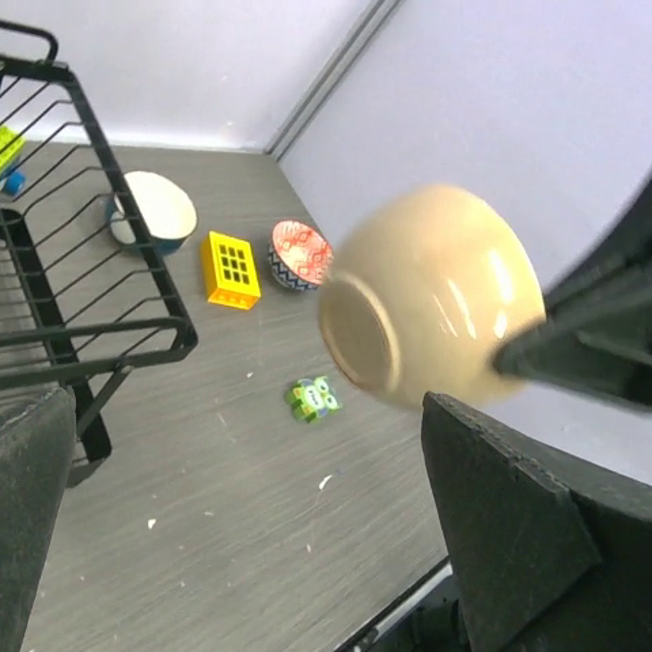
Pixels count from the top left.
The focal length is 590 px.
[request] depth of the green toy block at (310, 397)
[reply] 29.3 inches
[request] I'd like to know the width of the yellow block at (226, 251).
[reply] 2.8 inches
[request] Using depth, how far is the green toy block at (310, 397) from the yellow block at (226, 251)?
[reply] 8.8 inches
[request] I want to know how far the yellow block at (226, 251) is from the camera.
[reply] 31.2 inches
